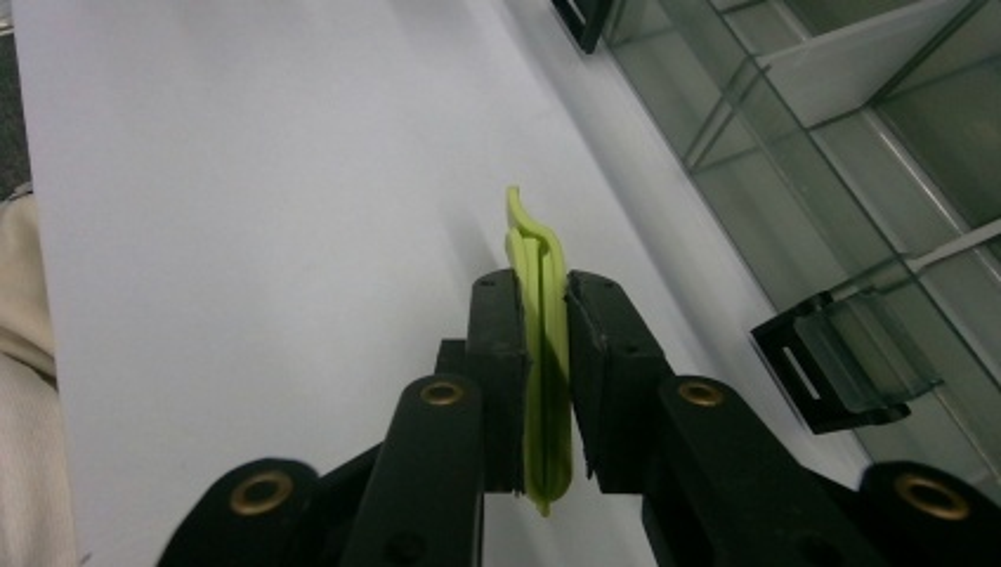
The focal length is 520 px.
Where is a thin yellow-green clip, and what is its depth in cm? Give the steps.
Position in the image: (532, 249)
Opposite edges: (532, 221), (554, 499)
Apparent size = sqrt((554 - 532)**2 + (499 - 221)**2) = 279 px
Actual size ~ 4.9 cm
Depth = focal length * actual size / apparent size = 520 * 4.9 / 279 = 9.1 cm
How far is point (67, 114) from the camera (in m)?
0.15
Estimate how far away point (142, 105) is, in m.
0.15
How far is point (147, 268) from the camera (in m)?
0.13
